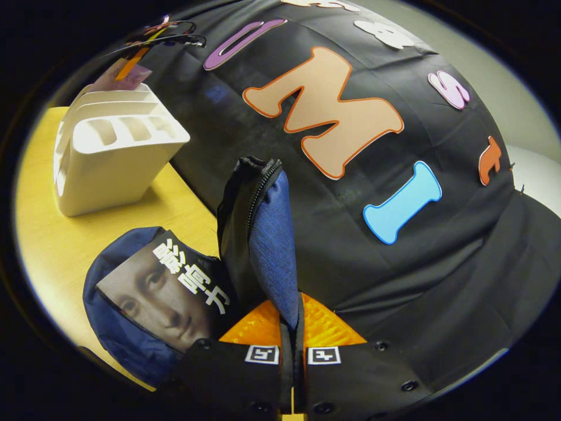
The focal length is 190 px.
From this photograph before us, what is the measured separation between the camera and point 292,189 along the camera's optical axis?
0.50m

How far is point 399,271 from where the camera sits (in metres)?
0.54

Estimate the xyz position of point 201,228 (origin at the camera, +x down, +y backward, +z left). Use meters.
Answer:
(0.054, -0.484, 0.219)

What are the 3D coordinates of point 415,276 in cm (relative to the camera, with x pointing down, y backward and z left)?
(29.2, -54.2, -51.9)

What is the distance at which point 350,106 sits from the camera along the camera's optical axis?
381 millimetres

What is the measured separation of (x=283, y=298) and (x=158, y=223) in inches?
15.39

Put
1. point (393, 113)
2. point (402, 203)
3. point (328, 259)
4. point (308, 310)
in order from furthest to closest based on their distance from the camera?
1. point (328, 259)
2. point (402, 203)
3. point (393, 113)
4. point (308, 310)

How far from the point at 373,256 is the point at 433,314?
1.511 ft

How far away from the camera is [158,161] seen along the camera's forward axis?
282 mm

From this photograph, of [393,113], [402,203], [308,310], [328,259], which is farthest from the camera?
[328,259]

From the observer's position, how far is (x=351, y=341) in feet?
0.22

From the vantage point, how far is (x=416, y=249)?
51.5 centimetres

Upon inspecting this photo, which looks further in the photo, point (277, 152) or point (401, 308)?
point (401, 308)

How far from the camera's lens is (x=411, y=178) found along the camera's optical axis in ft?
1.46

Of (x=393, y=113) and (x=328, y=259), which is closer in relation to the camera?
(x=393, y=113)

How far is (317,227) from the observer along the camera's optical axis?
0.52m

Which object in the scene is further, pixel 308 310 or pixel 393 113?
pixel 393 113

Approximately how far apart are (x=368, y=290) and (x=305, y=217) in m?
0.41

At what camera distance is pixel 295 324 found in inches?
3.43

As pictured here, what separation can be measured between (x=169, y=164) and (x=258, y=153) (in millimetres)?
316

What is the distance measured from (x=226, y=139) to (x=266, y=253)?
49.0cm

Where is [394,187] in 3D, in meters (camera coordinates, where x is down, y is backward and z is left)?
(-0.076, -0.462, -0.325)

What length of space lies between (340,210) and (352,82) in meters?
0.41
